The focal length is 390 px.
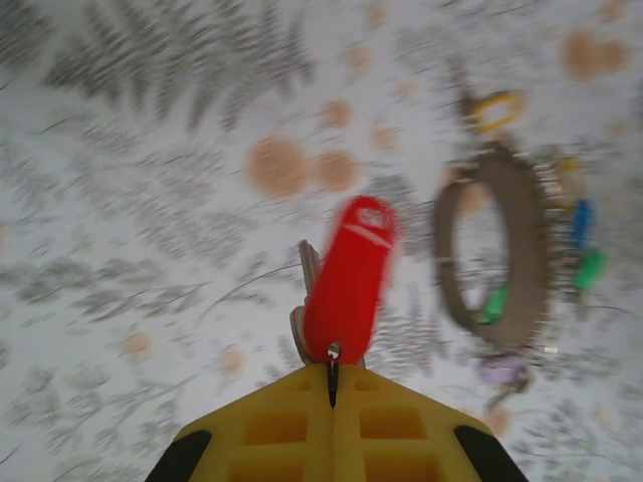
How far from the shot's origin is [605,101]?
0.352 metres

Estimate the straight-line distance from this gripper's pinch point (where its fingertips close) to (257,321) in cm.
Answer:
17.3

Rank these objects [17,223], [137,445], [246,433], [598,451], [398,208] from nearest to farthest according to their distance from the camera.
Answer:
[246,433] < [17,223] < [137,445] < [398,208] < [598,451]

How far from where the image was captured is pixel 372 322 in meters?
0.101

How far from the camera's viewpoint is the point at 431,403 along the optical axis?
0.234ft

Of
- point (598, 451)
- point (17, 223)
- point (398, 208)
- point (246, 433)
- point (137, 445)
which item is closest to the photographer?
point (246, 433)

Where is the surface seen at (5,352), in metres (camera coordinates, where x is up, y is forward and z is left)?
(-0.062, 0.215, 0.178)

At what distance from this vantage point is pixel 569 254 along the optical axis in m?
0.346

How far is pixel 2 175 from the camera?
0.692ft

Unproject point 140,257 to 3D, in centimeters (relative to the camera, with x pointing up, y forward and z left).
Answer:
(-1.0, 23.5, 11.1)

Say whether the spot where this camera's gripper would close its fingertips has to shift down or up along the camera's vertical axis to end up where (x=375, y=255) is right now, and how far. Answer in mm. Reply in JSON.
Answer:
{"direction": "up", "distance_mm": 31}

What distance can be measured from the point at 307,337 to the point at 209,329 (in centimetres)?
16.9

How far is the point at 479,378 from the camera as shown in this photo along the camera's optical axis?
32.1 cm

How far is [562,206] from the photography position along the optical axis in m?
0.340

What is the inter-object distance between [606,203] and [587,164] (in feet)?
0.141

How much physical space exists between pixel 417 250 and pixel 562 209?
149 mm

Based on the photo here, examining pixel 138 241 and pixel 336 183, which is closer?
pixel 138 241

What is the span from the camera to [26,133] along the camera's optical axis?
21.4 cm

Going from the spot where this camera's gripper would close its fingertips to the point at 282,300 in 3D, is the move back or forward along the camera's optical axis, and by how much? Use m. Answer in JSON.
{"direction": "forward", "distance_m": 0.171}

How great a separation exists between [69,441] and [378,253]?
0.775 ft

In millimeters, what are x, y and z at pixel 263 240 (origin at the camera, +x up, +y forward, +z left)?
(1, 258, 40)

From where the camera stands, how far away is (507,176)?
320 millimetres

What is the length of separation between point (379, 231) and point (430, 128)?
221 mm

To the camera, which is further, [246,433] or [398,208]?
[398,208]

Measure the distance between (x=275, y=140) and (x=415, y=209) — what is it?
115 mm

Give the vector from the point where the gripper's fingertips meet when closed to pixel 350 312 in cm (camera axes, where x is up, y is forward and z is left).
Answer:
(1.6, 0.5, -0.5)

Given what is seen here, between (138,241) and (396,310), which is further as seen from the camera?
(396,310)
